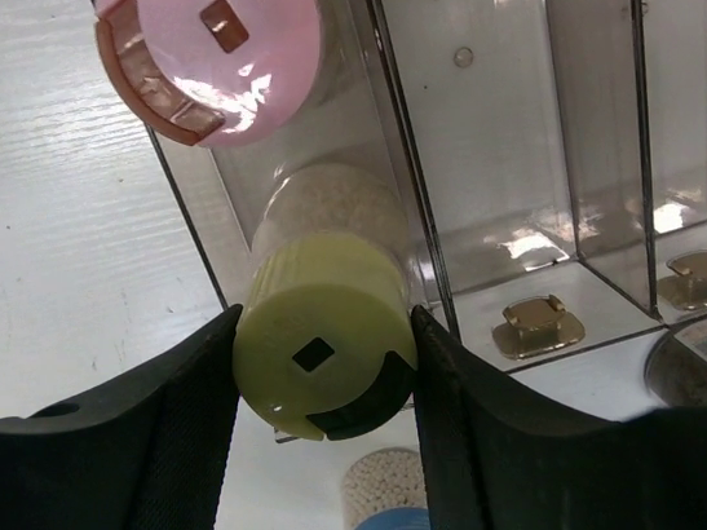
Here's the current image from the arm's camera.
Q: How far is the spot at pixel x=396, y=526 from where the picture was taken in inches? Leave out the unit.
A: 9.7
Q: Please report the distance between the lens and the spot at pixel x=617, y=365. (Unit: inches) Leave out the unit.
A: 11.3
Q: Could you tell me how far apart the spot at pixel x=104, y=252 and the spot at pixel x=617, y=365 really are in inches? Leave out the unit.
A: 10.8
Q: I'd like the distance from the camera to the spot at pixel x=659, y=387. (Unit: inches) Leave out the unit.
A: 10.9
